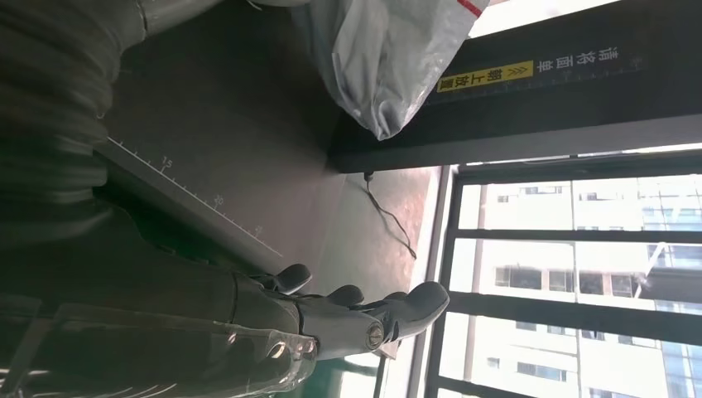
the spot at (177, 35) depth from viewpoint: 24.6 centimeters.
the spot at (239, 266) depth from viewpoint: 31.9 centimeters.
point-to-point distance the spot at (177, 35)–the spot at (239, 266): 18.9 centimeters.
